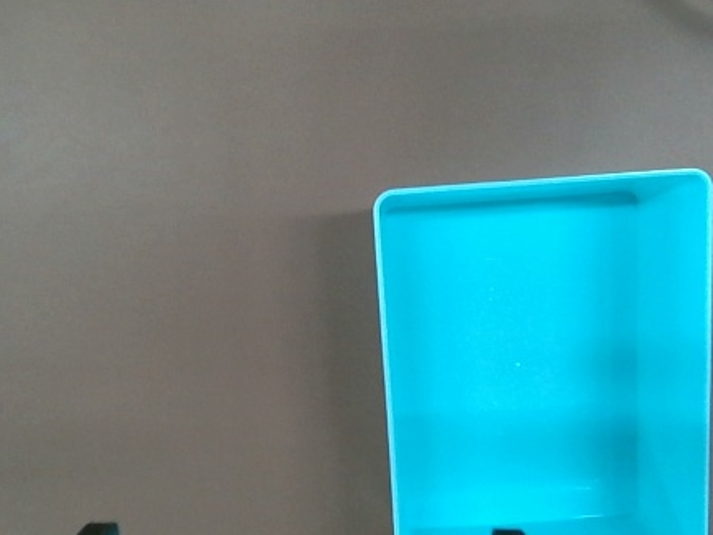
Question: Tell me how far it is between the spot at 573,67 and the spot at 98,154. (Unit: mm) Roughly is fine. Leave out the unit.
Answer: 410

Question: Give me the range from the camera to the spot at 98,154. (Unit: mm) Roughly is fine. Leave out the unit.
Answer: 549

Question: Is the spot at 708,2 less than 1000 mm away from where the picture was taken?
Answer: Yes.

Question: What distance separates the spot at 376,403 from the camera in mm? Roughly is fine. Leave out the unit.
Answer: 566

